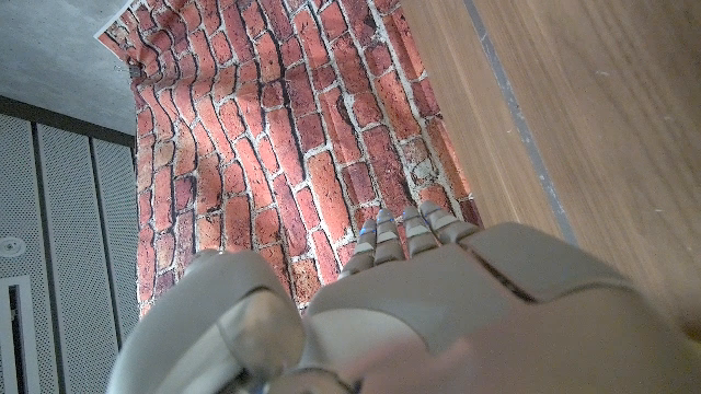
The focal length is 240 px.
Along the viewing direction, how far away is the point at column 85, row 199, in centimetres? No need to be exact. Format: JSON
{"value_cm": 116}
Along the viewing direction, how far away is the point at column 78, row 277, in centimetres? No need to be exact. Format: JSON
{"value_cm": 105}
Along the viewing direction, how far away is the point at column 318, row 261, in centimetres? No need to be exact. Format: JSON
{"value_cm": 56}
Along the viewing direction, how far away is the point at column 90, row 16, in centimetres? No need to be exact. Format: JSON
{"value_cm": 83}
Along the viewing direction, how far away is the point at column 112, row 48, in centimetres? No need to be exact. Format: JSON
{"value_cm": 86}
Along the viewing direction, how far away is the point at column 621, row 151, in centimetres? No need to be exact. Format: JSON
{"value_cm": 15}
